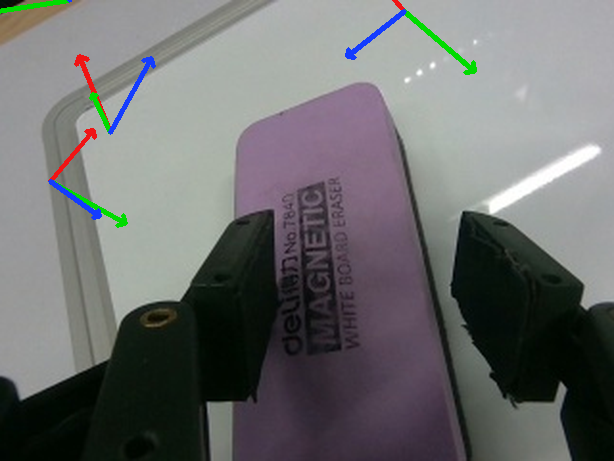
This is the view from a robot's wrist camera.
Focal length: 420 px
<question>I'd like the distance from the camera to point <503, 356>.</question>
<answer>Around 7.3 centimeters</answer>
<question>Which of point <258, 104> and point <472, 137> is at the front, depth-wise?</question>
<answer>Point <472, 137></answer>
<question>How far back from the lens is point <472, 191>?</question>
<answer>Around 13.6 centimeters</answer>
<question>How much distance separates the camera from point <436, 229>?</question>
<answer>Around 13.4 centimeters</answer>
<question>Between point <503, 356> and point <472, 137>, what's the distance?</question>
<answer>Around 9.3 centimeters</answer>
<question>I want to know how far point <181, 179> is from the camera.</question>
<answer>Around 17.5 centimeters</answer>
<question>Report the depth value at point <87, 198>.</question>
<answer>Around 18.6 centimeters</answer>
